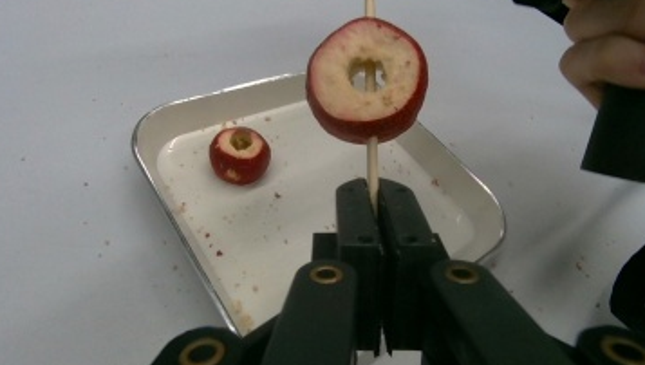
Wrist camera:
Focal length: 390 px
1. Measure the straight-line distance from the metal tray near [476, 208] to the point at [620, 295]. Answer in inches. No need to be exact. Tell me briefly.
Around 3 in.
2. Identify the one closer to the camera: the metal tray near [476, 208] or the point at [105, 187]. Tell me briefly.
It's the point at [105, 187].
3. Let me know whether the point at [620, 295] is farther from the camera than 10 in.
Nope.
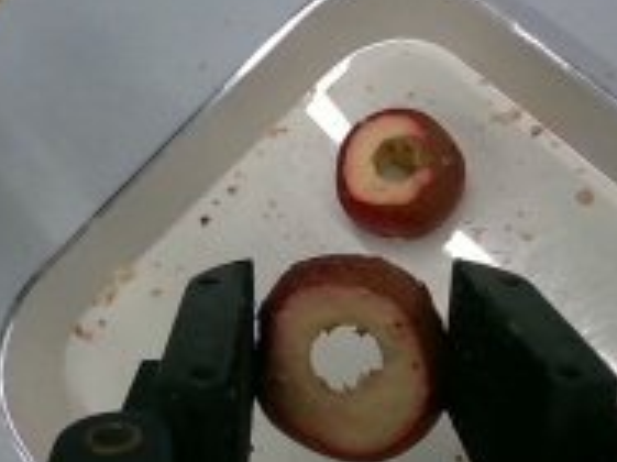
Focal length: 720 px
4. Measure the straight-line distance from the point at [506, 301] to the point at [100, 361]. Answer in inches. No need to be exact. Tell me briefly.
Around 5 in.
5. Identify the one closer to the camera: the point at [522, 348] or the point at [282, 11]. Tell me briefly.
It's the point at [522, 348].
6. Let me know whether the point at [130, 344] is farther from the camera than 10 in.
Nope.
